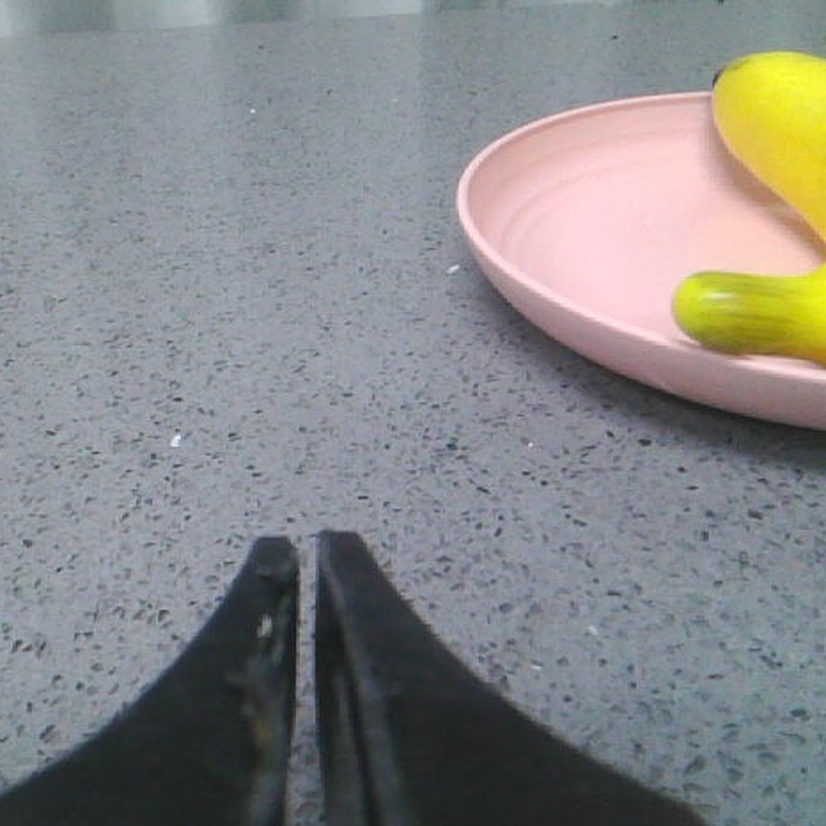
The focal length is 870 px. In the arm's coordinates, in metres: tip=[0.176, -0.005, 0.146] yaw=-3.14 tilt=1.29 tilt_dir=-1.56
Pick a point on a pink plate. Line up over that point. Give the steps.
Pink plate: pixel (585, 231)
Spot straight below the gripper: (298, 806)
Offset right in the image ≈ 0.097 m
Offset up in the image ≈ 0.199 m
Image right, in the arm's axes = (cos(yaw), sin(yaw)) = (cos(-3.14), sin(-3.14)) = (-1.000, -0.002)
Image up, in the arm's axes = (-sin(yaw), cos(yaw)) = (0.002, -1.000)
Move = offset right × image right + offset up × image up = 0.097 × (-1.000, -0.002) + 0.199 × (0.002, -1.000) = (-0.097, -0.199) m
Goal = tip + move = (0.176, -0.005) + (-0.097, -0.199) = (0.079, -0.204) m
Length of the move = √((-0.097)² + (-0.199)²) = 0.221 m
Lined up to begin with (within 0.02 m)? 0.221 ≥ 0.02, so no
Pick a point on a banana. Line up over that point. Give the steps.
Banana: pixel (809, 149)
Spot straight below the gripper: (298, 806)
Offset right in the image ≈ 0.152 m
Offset up in the image ≈ 0.181 m
Image right, in the arm's axes = (cos(yaw), sin(yaw)) = (cos(-3.14), sin(-3.14)) = (-1.000, -0.002)
Image up, in the arm's axes = (-sin(yaw), cos(yaw)) = (0.002, -1.000)
Move = offset right × image right + offset up × image up = 0.152 × (-1.000, -0.002) + 0.181 × (0.002, -1.000) = (-0.152, -0.181) m
Goal = tip + move = (0.176, -0.005) + (-0.152, -0.181) = (0.024, -0.186) m
Length of the move = √((-0.152)² + (-0.181)²) = 0.236 m
Lined up to begin with (within 0.02 m)? 0.236 ≥ 0.02, so no
